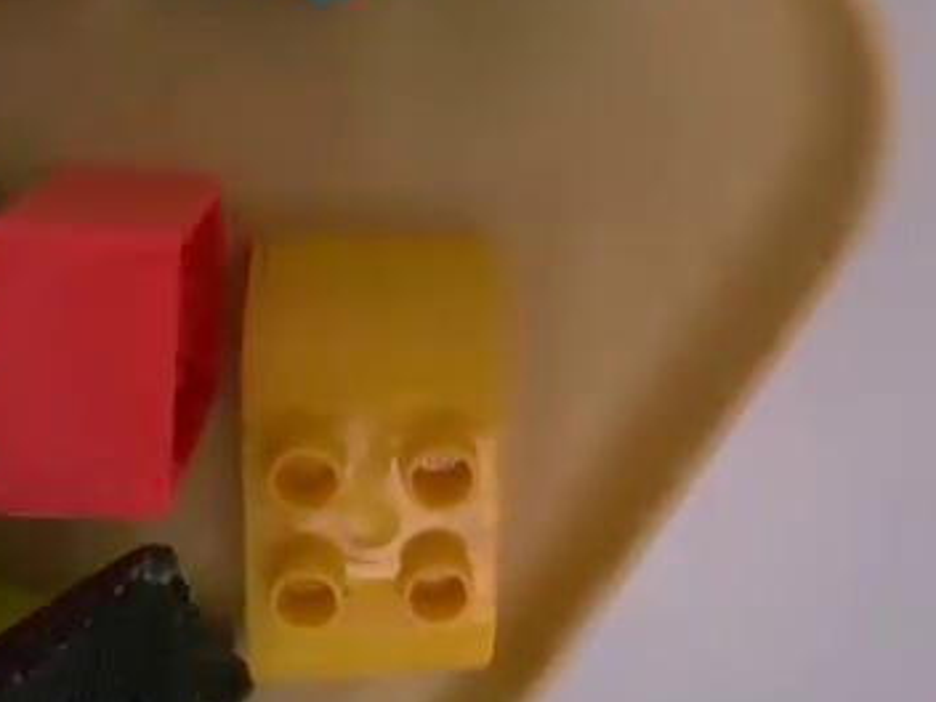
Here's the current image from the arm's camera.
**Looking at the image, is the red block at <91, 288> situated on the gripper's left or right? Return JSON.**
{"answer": "left"}

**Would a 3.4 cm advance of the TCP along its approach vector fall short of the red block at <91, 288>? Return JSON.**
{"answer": false}

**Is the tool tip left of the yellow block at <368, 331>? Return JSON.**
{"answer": false}

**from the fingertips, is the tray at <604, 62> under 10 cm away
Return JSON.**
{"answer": true}

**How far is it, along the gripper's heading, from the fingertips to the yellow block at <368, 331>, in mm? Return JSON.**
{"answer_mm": 40}

